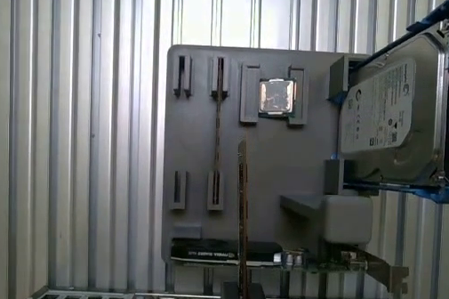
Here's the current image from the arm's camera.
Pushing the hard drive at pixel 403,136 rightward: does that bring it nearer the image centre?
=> no
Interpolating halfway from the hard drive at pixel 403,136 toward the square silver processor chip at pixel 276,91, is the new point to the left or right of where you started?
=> left
